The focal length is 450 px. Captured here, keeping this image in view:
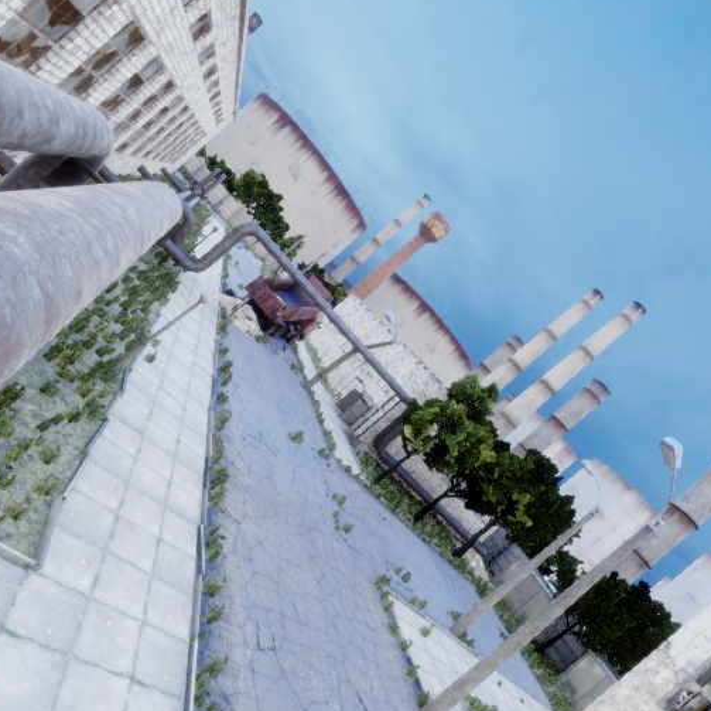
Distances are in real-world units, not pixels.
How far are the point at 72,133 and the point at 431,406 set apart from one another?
26207 millimetres

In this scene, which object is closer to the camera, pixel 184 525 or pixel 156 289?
pixel 184 525

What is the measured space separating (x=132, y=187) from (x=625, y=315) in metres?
58.9

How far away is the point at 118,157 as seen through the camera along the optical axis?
28360mm

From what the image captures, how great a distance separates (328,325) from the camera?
5887 centimetres

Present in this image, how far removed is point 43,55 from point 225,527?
12657 millimetres

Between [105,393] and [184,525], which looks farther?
[105,393]

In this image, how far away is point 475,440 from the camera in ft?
95.9

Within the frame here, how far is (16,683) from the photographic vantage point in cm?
580

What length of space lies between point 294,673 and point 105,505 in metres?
5.42

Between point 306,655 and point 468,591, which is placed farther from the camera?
point 468,591

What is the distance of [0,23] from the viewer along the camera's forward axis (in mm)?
9441

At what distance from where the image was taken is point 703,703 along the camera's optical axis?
15385 millimetres

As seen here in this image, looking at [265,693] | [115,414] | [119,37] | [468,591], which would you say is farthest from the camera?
[468,591]

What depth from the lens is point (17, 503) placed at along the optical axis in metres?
7.37

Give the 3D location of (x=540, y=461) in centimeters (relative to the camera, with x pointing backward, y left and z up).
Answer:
(-3212, -1372, -785)

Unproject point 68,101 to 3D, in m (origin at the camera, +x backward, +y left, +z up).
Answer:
(-4.30, 2.53, 2.25)

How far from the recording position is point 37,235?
1.72m

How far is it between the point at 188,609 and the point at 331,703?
13.7 ft

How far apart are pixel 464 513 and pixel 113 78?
38558 mm

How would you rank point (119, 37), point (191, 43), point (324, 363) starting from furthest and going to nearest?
point (324, 363) → point (191, 43) → point (119, 37)

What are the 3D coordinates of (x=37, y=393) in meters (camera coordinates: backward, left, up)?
(-10.02, 6.60, -0.82)

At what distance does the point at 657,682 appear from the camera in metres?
13.0
